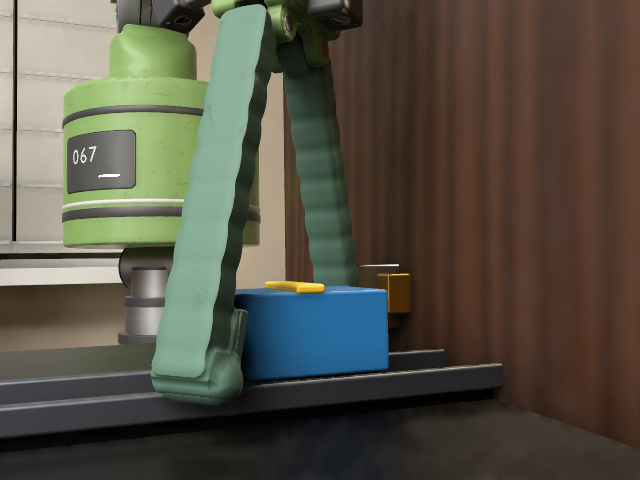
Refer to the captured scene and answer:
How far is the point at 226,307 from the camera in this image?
0.263 metres

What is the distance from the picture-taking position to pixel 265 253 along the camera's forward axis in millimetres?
2283

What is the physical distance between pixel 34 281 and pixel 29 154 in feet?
1.597

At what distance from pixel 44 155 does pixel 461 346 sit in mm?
1931

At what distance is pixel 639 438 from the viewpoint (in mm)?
252

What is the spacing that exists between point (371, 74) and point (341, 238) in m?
0.188

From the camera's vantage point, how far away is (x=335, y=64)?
1.933ft

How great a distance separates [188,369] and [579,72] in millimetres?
229

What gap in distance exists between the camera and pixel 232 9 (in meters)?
0.309

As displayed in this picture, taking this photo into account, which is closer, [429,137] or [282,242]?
[429,137]

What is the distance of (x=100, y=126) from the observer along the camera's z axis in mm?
909

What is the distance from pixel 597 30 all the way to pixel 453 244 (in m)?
0.158

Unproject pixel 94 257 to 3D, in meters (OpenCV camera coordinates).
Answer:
(-0.798, 0.062, 2.072)

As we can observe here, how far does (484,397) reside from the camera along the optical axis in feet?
1.132

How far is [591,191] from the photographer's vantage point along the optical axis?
277 millimetres

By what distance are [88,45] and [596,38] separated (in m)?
2.083

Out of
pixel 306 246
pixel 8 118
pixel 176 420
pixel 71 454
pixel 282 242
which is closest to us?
pixel 71 454

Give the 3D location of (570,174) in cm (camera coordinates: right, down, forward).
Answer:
(12.4, -3.2, 28.9)

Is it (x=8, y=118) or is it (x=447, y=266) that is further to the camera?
(x=8, y=118)

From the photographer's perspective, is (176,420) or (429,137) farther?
(429,137)

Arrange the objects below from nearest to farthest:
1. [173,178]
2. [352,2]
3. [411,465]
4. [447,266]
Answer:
[411,465], [352,2], [447,266], [173,178]

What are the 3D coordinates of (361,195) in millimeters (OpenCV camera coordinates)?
(37, -40, 529)

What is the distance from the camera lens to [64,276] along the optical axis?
5.780 feet
